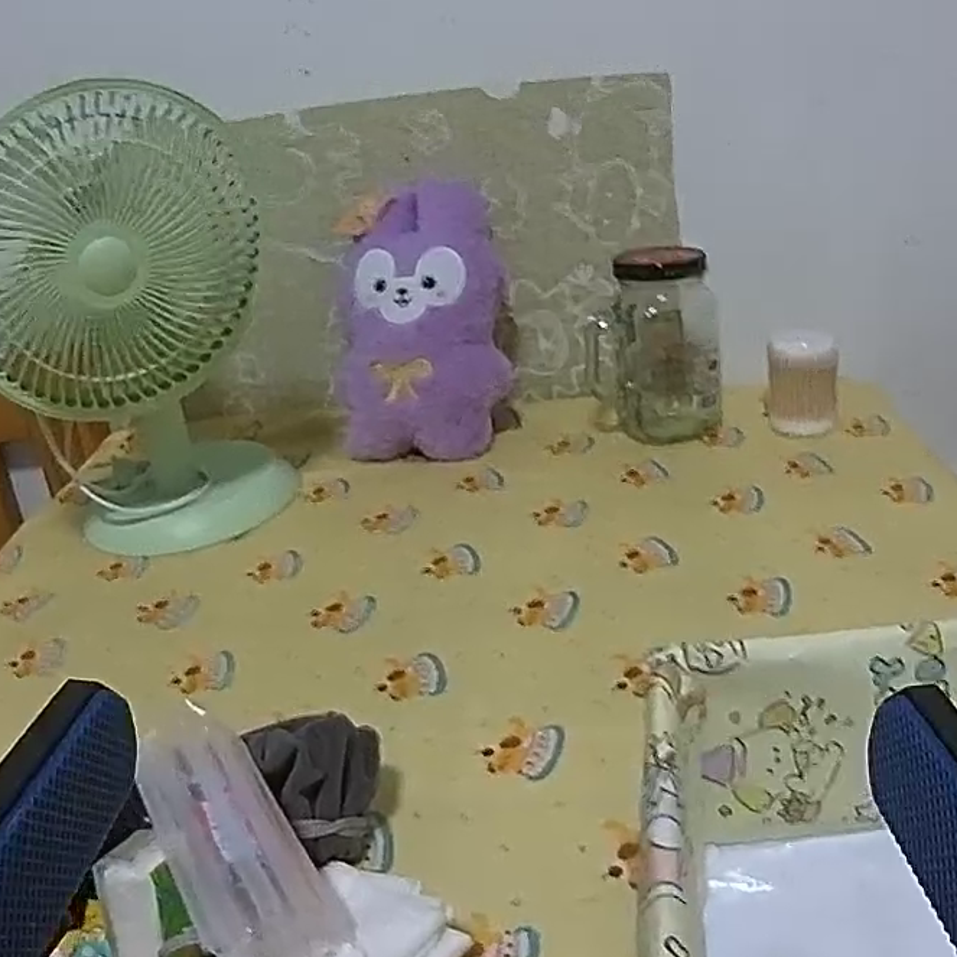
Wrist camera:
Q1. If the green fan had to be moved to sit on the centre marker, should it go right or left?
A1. right

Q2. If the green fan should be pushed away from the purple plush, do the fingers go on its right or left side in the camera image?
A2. right

